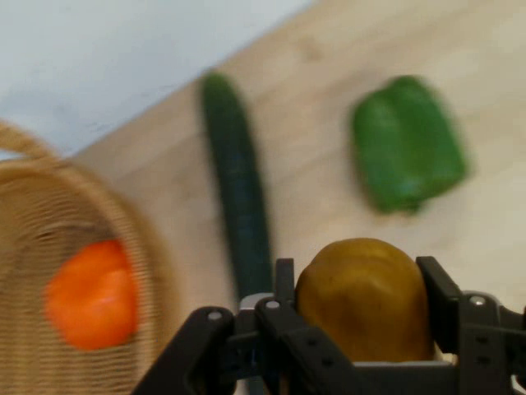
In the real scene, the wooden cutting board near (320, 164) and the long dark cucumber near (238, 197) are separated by 71 mm, point to point.
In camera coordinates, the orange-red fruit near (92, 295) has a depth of 354 mm.
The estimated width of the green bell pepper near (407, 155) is 63 mm.
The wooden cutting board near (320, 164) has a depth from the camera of 395 mm.
